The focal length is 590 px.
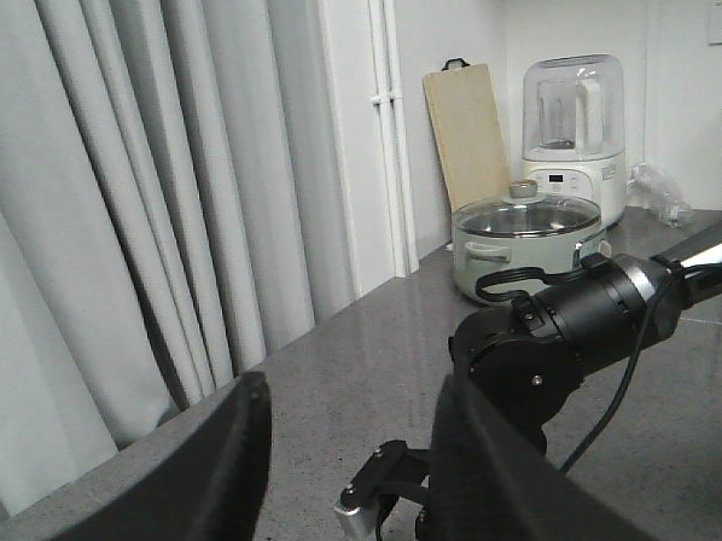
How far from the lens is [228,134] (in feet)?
2.768

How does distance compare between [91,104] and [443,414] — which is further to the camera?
[91,104]

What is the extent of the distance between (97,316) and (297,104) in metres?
0.443

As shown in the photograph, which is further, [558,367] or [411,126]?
[411,126]

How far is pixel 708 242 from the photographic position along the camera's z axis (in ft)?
1.201

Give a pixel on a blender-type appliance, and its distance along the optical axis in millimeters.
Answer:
(572, 132), 1295 millimeters

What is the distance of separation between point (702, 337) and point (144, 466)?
73.7 cm

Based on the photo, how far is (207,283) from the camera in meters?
0.840

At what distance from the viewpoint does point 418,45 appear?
1143 millimetres

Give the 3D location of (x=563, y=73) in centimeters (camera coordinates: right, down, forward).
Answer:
(43.2, -42.2, 126.9)

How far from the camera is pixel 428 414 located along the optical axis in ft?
2.403

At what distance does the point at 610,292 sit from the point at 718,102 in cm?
112.7

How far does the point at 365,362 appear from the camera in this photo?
2.842ft

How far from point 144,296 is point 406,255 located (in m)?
0.566

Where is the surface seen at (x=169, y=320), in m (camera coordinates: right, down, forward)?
(-0.251, 0.065, 0.784)

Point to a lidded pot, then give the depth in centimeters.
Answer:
[527, 238], 90.9 centimeters

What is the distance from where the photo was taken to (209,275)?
84.1 cm

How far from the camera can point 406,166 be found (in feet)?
3.714

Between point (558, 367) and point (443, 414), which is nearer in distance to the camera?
point (443, 414)
